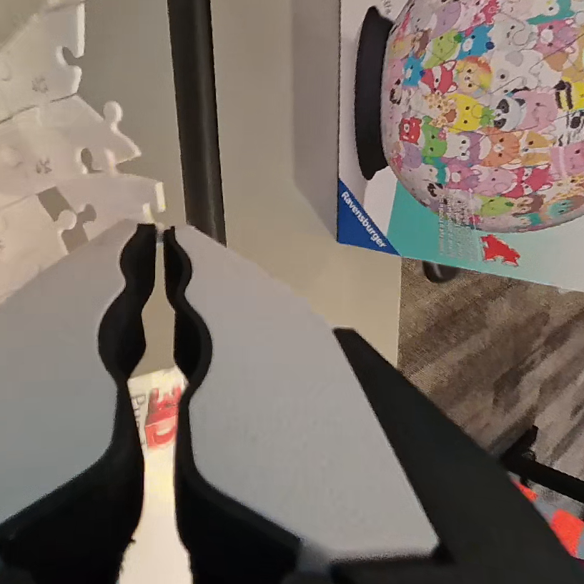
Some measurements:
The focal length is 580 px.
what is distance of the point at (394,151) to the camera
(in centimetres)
30.5
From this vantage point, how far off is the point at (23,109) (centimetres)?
13.8
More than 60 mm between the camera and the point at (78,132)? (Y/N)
Y
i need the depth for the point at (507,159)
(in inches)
10.8
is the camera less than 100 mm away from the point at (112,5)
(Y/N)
N
